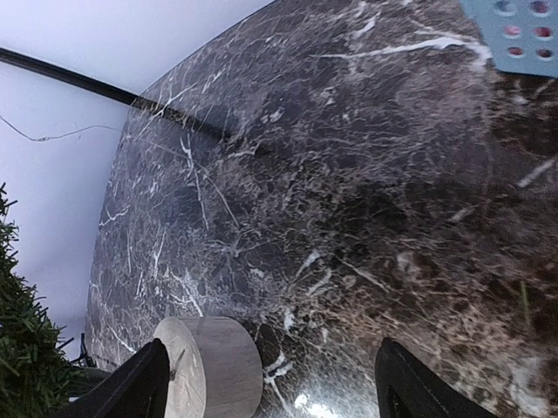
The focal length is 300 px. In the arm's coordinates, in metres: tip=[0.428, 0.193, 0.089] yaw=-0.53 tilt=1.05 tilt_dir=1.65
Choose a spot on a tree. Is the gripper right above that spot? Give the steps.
Tree: at (39, 380)
Going straight down, the gripper lands at: (373, 338)
Offset right in the picture ~ -0.116 m
Offset up in the picture ~ -0.035 m
Picture right, in the arm's axes = (cos(yaw), sin(yaw)) = (cos(-0.53), sin(-0.53)) = (0.863, -0.506)
Picture up, in the arm's axes = (-sin(yaw), cos(yaw)) = (0.506, 0.863)
Move = offset right * picture right + offset up * picture up = -0.116 * (0.863, -0.506) + (-0.035) * (0.506, 0.863) = (-0.118, 0.028) m
Target = tip + move = (0.428, 0.193) + (-0.118, 0.028) = (0.310, 0.221) m
Length of the move = sqrt((-0.118)**2 + 0.028**2) = 0.121 m
Lined up (within 0.02 m)? 0.121 >= 0.02, so no
